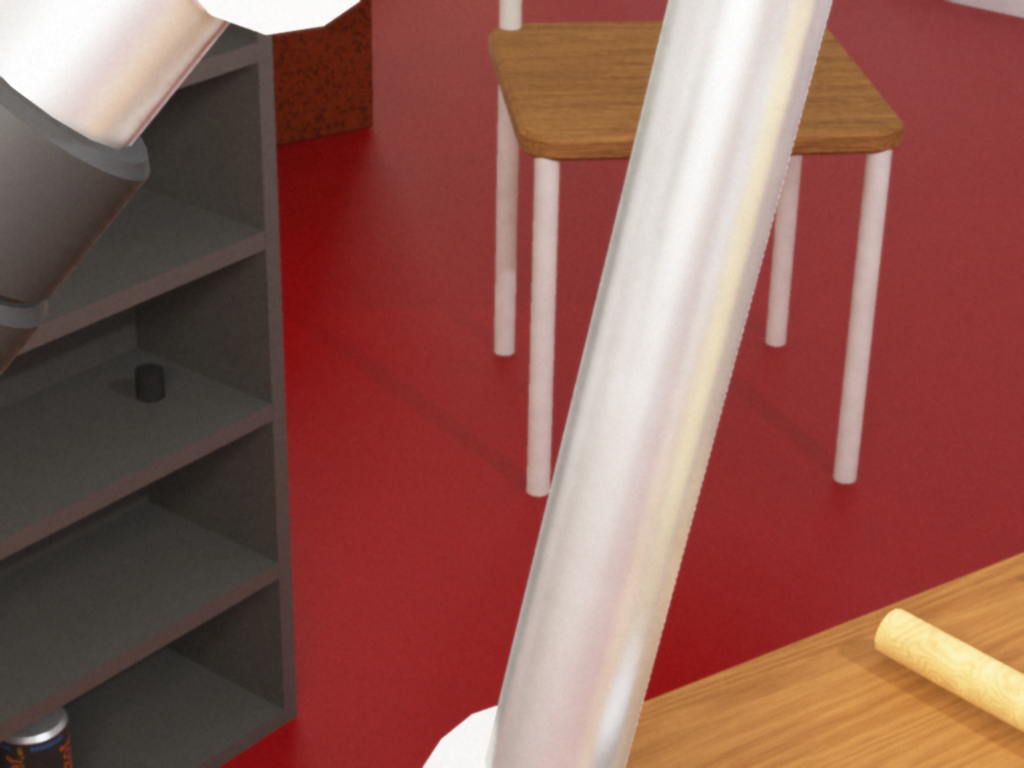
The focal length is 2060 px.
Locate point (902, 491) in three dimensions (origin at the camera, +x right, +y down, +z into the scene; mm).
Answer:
(475, 131, 2501)

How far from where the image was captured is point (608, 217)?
325.1 cm

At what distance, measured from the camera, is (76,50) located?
477mm

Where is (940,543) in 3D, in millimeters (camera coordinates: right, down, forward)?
(499, 186, 2396)

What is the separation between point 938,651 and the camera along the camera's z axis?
101.7 centimetres

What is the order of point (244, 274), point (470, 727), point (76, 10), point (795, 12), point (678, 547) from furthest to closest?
point (244, 274), point (470, 727), point (678, 547), point (795, 12), point (76, 10)

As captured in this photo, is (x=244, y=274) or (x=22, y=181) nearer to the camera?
(x=22, y=181)

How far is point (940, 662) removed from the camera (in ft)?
3.33

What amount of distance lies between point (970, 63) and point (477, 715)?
3.40 m

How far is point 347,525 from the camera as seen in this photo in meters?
2.41

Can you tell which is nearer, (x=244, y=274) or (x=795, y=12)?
(x=795, y=12)

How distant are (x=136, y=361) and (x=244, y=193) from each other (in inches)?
9.65

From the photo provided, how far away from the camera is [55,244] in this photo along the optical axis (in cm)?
49.5

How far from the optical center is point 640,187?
672 mm

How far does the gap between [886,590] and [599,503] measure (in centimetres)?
166.2

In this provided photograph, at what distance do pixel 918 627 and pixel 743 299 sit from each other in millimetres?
399

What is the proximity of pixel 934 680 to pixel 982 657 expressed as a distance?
0.090 feet

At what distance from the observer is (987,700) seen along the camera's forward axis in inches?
39.22

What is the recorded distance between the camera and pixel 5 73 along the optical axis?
1.572 ft

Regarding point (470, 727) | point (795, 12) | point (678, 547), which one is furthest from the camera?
point (470, 727)

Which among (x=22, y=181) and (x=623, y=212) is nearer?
(x=22, y=181)

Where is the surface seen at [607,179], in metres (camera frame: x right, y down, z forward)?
(0.158, -0.338, 3.396)

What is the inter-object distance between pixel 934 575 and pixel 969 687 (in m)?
1.36
